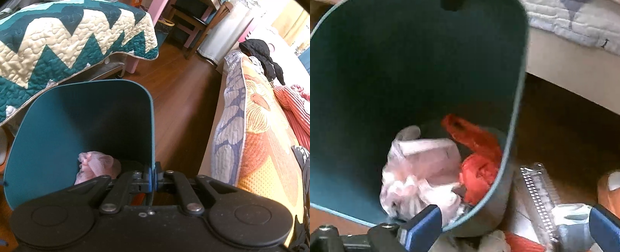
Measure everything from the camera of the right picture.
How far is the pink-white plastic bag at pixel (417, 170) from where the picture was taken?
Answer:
14.3 in.
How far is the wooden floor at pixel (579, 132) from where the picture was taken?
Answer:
21.7 in.
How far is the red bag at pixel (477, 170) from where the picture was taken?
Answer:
13.8 in.
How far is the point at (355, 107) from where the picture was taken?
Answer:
13.5 in.
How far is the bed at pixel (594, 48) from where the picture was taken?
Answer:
12.7 in.
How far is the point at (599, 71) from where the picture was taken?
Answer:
13.3 in.
